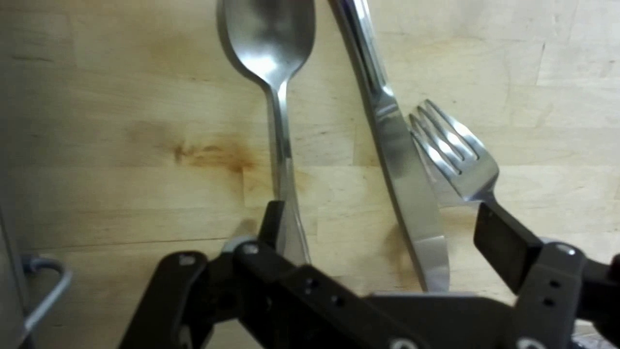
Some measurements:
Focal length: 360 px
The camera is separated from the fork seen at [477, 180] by 0.195 meters.
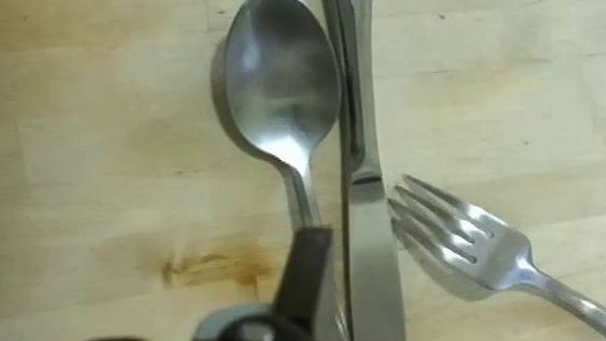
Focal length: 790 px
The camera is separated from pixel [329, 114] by 0.297 meters.
